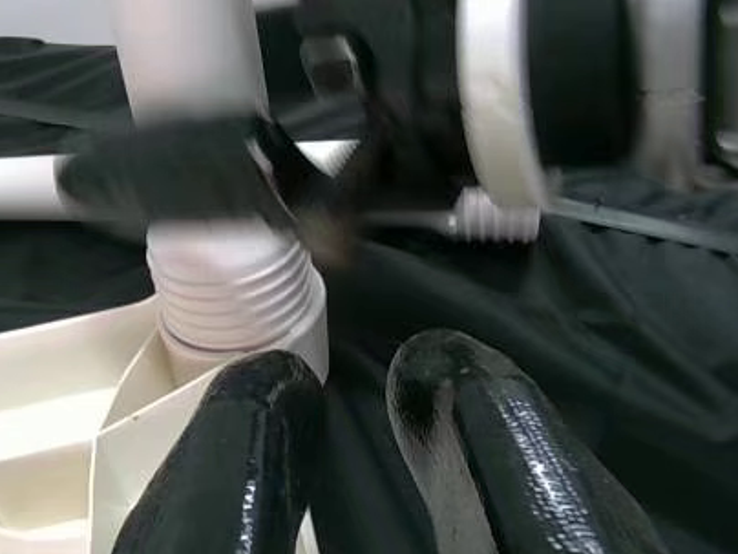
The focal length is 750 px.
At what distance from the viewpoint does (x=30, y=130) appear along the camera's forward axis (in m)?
0.38

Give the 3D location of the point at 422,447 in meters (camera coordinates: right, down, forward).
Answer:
(0.006, 0.021, 0.091)

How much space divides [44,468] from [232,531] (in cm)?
14.8

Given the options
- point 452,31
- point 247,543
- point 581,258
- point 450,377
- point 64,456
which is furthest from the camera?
point 581,258

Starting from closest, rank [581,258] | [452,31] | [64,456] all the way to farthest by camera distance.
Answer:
[452,31] → [64,456] → [581,258]

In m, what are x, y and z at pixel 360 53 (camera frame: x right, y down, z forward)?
(-0.002, -0.046, 0.152)

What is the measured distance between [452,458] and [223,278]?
4.96 inches

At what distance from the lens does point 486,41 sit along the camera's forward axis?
130 millimetres

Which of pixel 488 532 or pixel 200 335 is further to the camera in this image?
pixel 200 335

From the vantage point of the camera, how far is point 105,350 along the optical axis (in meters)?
0.23

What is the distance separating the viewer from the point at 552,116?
137 millimetres

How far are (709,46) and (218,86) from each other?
0.10m

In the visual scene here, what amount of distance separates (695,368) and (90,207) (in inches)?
7.17

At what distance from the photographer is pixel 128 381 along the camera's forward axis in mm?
210

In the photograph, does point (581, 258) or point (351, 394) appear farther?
point (581, 258)

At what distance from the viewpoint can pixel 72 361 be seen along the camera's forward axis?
0.732ft

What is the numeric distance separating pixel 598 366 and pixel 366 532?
9.0 cm

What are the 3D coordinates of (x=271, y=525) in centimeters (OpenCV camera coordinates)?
(-0.9, 2.2, 6.5)

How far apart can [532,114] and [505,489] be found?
3.41 inches

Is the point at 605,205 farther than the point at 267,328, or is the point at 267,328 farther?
the point at 605,205

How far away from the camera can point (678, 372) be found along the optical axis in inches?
9.07

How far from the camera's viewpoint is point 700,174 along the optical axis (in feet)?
0.46

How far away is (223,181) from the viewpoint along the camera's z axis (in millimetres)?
157
